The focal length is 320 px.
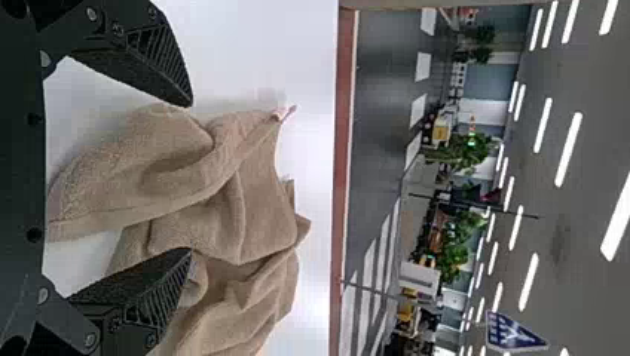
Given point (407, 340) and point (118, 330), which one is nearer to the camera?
point (118, 330)

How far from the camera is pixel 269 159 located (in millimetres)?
414

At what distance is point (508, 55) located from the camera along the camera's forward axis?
12431 mm

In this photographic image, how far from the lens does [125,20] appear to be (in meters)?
0.14

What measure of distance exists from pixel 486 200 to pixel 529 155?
3.08 metres

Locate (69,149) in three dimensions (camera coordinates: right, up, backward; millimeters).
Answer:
(-168, 19, -218)

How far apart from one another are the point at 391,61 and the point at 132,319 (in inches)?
186.81

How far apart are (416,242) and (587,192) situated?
6.61 meters

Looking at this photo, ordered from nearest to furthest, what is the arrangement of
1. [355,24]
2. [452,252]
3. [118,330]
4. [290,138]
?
[118,330], [290,138], [355,24], [452,252]

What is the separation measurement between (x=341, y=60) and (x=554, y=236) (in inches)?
202.55

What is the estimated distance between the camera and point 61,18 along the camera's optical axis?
0.11m

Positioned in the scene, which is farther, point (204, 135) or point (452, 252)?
point (452, 252)

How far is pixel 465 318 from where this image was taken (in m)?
10.24

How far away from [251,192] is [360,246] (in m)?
4.17

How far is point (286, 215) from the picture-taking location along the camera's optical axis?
411 mm

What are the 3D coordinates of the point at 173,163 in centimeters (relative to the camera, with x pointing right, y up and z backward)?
(-11.7, 1.1, -26.4)

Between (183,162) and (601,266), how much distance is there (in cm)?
501.8

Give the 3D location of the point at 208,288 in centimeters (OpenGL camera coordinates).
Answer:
(-11.2, -11.8, -33.9)

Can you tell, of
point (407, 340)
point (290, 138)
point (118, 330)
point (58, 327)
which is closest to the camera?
point (58, 327)

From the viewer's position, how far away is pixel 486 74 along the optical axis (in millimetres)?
12966

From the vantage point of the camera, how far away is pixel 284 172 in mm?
494

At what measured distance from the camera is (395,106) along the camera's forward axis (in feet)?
16.94
